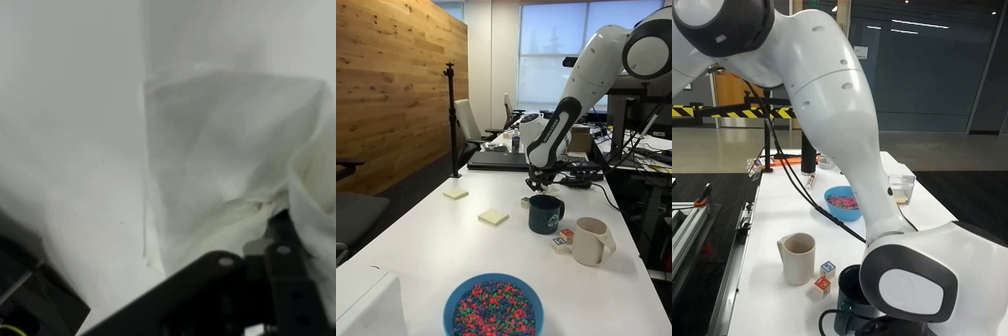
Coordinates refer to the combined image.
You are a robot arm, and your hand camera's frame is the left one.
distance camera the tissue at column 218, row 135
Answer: 0.165 metres from the camera.
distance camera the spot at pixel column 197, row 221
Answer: 0.185 metres from the camera.
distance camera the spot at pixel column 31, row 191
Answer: 0.227 metres from the camera.
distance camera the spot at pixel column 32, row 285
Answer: 0.232 metres from the camera.
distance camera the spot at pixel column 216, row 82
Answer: 0.156 metres from the camera.
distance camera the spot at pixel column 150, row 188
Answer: 0.190 metres from the camera.
